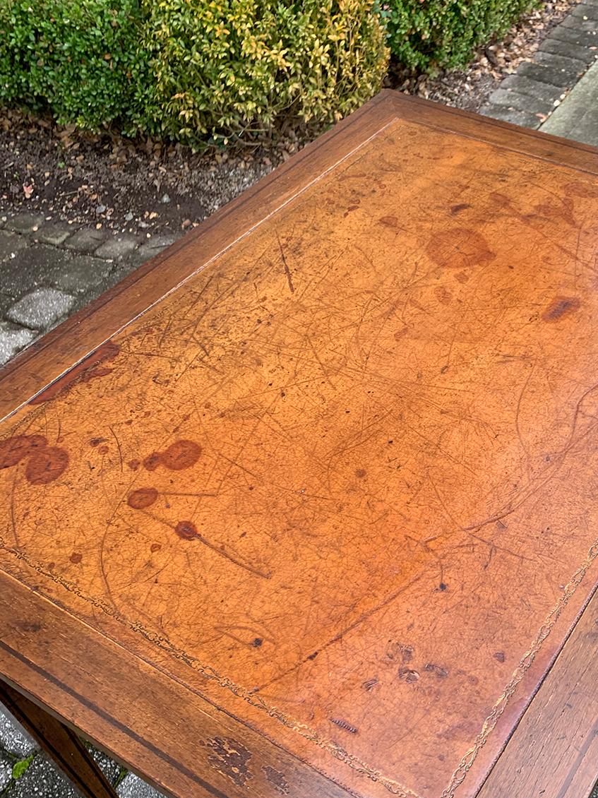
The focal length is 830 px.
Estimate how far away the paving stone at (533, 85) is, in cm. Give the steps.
Opposite edges: (501, 82), (562, 90)
Actual size ≈ 33.4 cm
Size in pixels = √((562 − 501)² + (90 − 82)²) = 62 px
Distance = focal length × actual size ÷ size in pixels = 830 × 33.4 ÷ 62 = 447.1 cm
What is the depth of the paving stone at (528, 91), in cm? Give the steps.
Opposite edges: (490, 95), (563, 93)
Actual size ≈ 39.2 cm
Size in pixels = √((563 − 490)² + (95 − 93)²) = 73 px
Distance = focal length × actual size ÷ size in pixels = 830 × 39.2 ÷ 73 = 445.7 cm
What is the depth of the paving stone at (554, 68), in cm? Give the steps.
Opposite edges: (526, 61), (580, 75)
Actual size ≈ 31.1 cm
Size in pixels = √((580 − 526)² + (75 − 61)²) = 56 px
Distance = focal length × actual size ÷ size in pixels = 830 × 31.1 ÷ 56 = 460.9 cm
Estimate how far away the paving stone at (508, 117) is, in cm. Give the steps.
Opposite edges: (481, 108), (540, 122)
Actual size ≈ 31.5 cm
Size in pixels = √((540 − 481)² + (122 − 108)²) = 61 px
Distance = focal length × actual size ÷ size in pixels = 830 × 31.5 ÷ 61 = 428.6 cm
